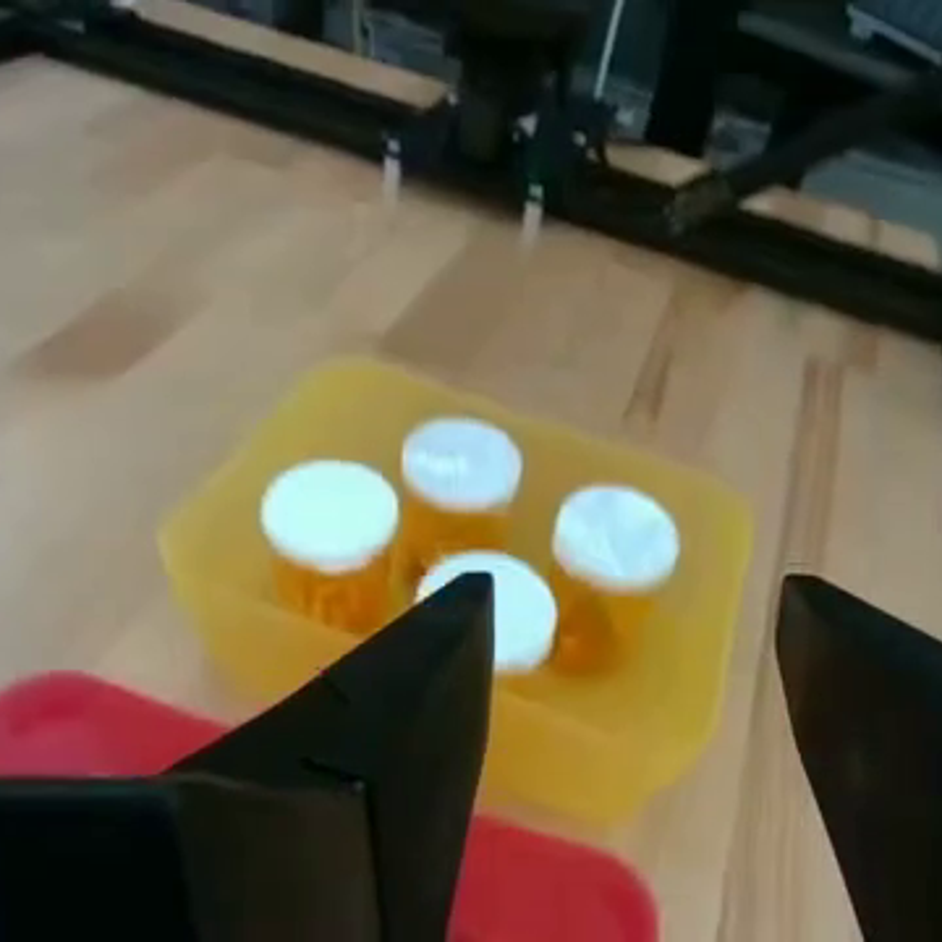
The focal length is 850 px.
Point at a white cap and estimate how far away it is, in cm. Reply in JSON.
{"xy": [331, 498], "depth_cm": 29.3}
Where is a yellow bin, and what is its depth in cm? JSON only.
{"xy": [597, 736], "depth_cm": 25.0}
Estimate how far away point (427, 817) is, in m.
0.077
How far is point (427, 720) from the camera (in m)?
0.075
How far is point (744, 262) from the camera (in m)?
0.599
